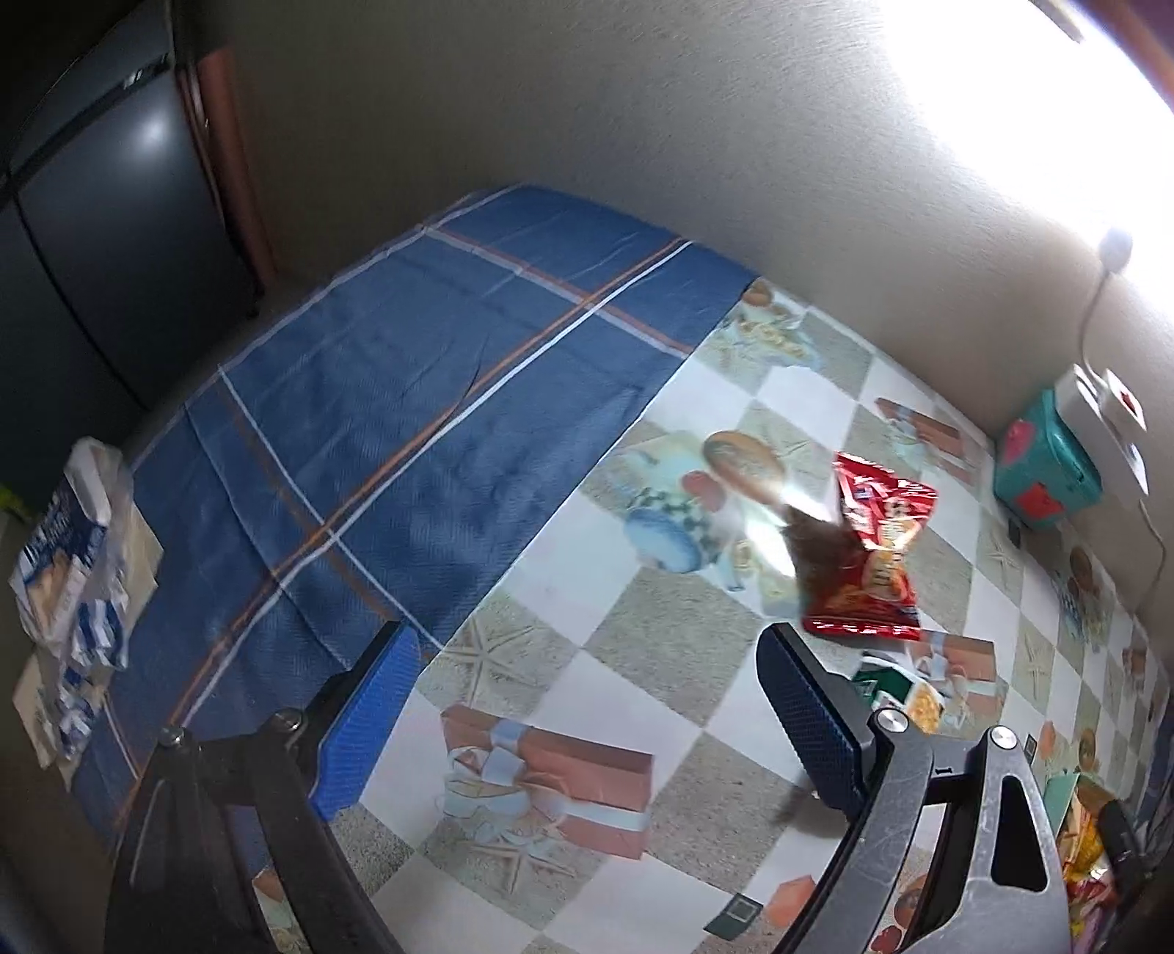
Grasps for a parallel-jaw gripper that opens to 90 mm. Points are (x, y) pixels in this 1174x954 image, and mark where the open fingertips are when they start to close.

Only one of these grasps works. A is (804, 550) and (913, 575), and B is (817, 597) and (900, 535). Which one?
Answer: A

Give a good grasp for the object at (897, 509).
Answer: [[805, 543], [909, 566]]

